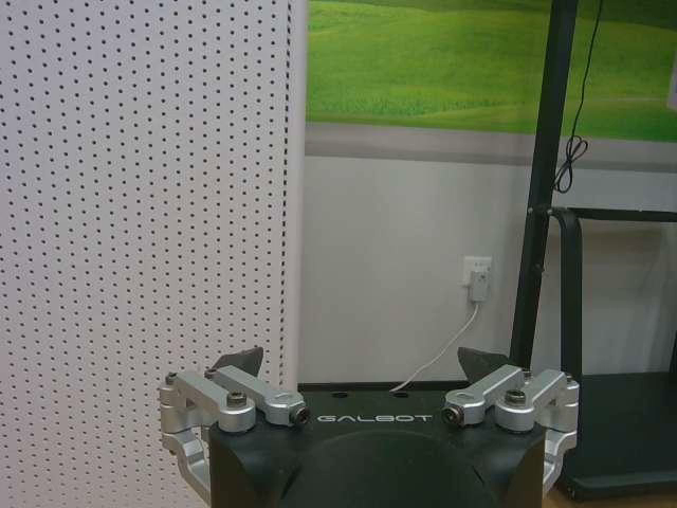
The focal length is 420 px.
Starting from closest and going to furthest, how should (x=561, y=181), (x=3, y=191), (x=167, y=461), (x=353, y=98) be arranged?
1. (x=3, y=191)
2. (x=167, y=461)
3. (x=353, y=98)
4. (x=561, y=181)

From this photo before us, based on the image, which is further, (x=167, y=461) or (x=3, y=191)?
(x=167, y=461)

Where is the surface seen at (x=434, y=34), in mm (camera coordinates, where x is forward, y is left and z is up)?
(1059, -242, 579)

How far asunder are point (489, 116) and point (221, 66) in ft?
2.68

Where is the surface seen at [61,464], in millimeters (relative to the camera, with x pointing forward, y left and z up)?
(597, 402, -295)

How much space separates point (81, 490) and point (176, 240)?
402 mm

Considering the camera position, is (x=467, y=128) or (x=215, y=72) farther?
(x=467, y=128)

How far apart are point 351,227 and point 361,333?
1.005 feet

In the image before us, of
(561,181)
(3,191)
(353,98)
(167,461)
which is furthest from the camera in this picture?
(561,181)

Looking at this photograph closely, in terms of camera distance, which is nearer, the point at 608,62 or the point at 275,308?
the point at 275,308

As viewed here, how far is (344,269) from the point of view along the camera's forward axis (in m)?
1.15

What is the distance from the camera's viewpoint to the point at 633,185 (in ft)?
3.94

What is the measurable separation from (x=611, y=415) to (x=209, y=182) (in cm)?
109.9

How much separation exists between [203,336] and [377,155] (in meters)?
0.70

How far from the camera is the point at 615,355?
1.30 m

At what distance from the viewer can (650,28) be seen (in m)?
1.12

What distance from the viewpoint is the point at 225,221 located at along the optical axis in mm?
564

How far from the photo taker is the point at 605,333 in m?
1.28

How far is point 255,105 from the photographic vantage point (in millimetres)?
543

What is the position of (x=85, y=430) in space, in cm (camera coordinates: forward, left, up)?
(59.1, 36.5, -24.3)

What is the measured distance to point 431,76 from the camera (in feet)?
3.54

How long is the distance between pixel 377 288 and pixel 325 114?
1.585 ft

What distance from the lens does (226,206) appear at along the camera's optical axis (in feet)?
1.84
